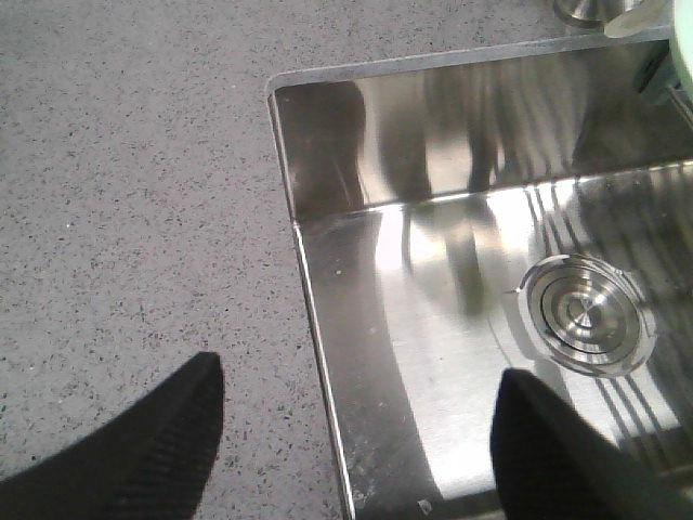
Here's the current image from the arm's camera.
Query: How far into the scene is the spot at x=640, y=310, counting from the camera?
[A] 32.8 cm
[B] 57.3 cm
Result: B
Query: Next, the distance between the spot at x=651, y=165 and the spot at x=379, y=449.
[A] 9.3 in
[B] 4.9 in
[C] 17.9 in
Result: C
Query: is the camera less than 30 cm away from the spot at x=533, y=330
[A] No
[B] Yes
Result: A
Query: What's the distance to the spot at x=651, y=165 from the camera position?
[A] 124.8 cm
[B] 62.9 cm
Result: B
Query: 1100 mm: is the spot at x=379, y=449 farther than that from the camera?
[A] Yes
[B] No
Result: B
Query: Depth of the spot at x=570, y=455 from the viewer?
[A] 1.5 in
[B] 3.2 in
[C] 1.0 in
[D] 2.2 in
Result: B
